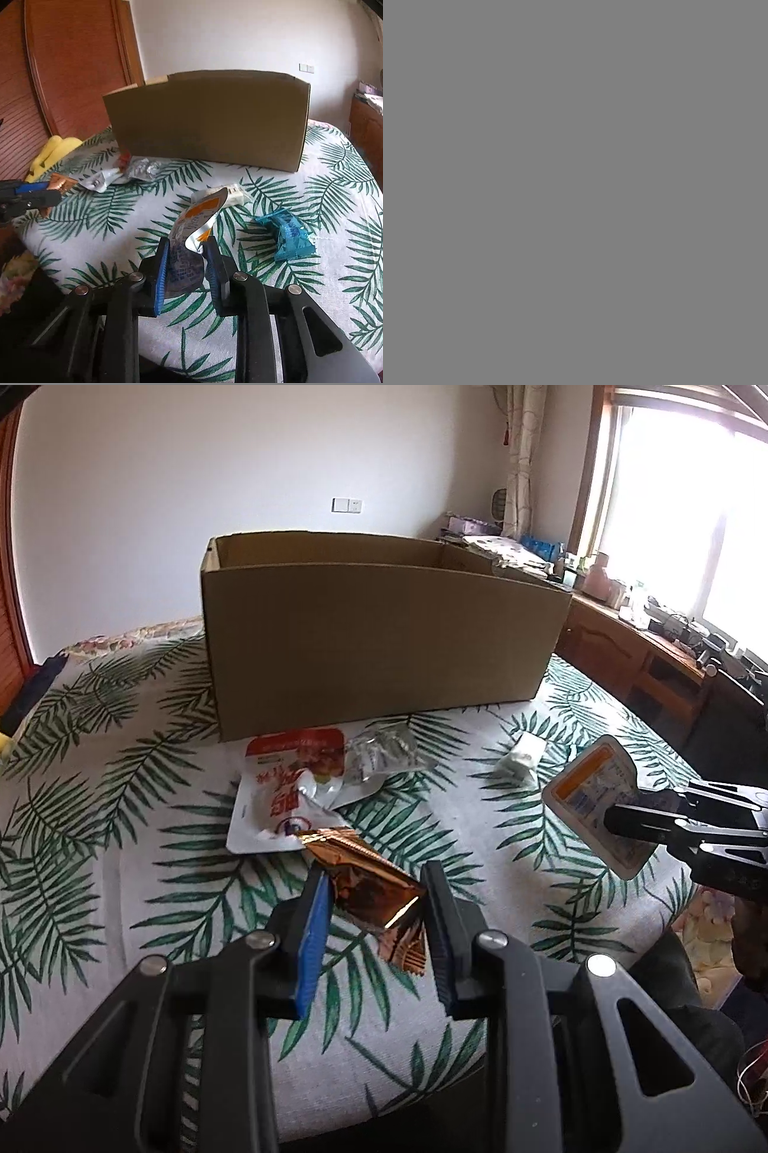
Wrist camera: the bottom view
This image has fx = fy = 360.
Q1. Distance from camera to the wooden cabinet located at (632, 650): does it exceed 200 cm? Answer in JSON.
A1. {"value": false}

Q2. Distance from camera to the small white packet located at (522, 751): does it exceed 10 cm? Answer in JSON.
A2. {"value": true}

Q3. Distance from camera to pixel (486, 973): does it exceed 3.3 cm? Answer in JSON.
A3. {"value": true}

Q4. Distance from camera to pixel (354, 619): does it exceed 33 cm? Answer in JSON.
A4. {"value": false}

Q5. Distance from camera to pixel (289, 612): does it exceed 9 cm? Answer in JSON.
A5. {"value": true}

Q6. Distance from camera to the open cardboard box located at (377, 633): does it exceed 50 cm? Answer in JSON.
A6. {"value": false}

